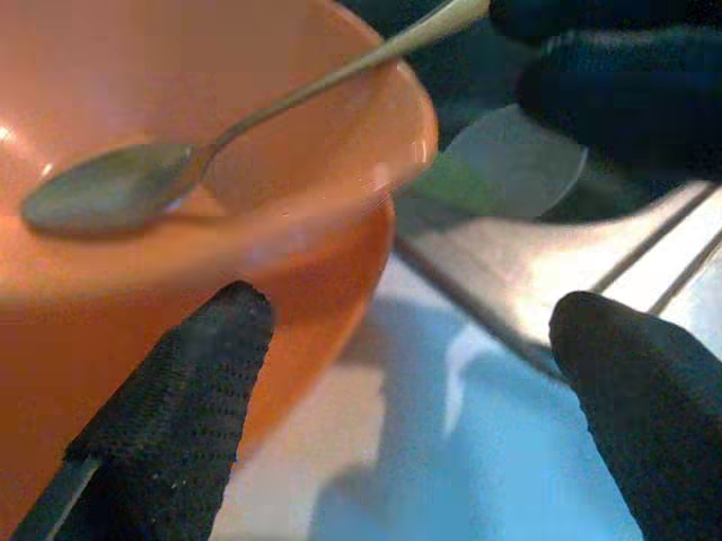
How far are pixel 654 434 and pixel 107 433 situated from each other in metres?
0.075

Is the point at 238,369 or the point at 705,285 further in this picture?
the point at 705,285

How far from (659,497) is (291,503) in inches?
4.09

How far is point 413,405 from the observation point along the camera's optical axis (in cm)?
16.1

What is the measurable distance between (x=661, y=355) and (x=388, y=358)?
109 millimetres

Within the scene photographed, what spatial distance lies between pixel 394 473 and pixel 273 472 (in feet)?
0.125

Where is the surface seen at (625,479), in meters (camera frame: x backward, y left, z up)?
(-0.072, -0.042, -0.033)

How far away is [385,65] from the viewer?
14.0 cm

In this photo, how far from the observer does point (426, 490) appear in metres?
0.144

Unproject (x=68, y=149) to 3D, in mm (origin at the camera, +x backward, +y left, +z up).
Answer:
(-190, 124, 51)

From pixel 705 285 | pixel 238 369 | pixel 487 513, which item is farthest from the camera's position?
pixel 705 285

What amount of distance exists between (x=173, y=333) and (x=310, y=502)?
0.294 ft

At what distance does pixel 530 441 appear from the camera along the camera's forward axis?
158 mm

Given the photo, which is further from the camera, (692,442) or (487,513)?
(487,513)

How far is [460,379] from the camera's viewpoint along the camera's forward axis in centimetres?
17.0

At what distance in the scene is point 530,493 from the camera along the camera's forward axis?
146 mm

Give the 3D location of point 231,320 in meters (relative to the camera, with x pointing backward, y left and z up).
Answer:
(-0.081, 0.023, -0.009)

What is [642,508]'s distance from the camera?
0.068m

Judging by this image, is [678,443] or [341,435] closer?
[678,443]

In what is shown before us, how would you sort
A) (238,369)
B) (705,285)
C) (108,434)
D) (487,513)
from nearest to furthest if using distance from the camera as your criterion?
(108,434) < (238,369) < (487,513) < (705,285)

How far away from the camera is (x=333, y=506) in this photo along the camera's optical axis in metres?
0.139

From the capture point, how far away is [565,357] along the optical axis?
0.311 ft
